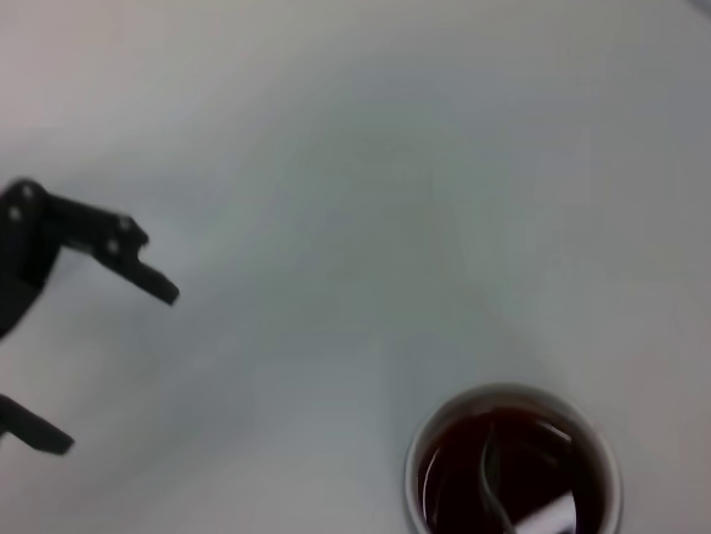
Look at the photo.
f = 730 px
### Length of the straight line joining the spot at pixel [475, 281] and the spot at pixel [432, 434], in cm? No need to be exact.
13 centimeters

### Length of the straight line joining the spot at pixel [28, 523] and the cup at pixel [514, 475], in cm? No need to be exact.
26 centimeters

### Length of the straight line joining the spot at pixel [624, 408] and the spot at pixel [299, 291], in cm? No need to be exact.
18 centimeters

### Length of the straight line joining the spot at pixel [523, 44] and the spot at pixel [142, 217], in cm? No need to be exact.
26 centimeters

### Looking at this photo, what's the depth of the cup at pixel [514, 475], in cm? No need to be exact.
31 centimeters

